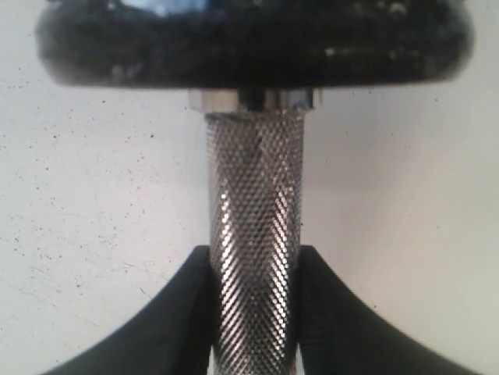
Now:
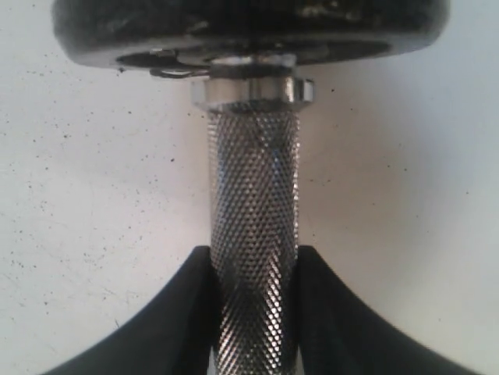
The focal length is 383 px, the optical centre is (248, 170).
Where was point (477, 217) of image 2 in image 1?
[453, 121]
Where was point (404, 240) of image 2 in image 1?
[385, 160]
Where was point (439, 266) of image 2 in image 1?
[425, 177]
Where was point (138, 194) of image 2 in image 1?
[131, 173]
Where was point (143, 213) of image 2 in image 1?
[139, 189]
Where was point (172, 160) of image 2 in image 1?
[153, 135]
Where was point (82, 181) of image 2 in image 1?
[80, 173]
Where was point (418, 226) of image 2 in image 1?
[396, 143]
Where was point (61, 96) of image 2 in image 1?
[42, 101]
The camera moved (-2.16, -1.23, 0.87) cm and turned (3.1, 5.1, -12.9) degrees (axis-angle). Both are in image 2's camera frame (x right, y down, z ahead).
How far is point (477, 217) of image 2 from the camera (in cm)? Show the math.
In image 1: (453, 121)
Lens distortion: small
With the camera's turn undone = (453, 121) rotated by (-3.1, -5.1, 12.9) degrees = (414, 184)
Shift in x = 414 - 477 = -63 px
Pixels from centre = 414 - 248 = 166 px
Depth = (focal length * move right - pixels from centre * move ahead) / shift = (383 * (-2.16) - 166 * 0.87) / (-63) = (-827.28 - 144.42) / (-63) = -971.7 / (-63) = 15.4 cm
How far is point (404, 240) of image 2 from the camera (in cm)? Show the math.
In image 1: (385, 160)
Lens distortion: small
With the camera's turn undone = (385, 160) rotated by (-3.1, -5.1, 12.9) degrees = (345, 207)
Shift in x = 345 - 404 = -59 px
Pixels from centre = 345 - 248 = 97 px
Depth = (focal length * move right - pixels from centre * move ahead) / shift = (383 * (-2.16) - 97 * 0.87) / (-59) = (-827.28 - 84.39) / (-59) = -911.67 / (-59) = 15.5 cm
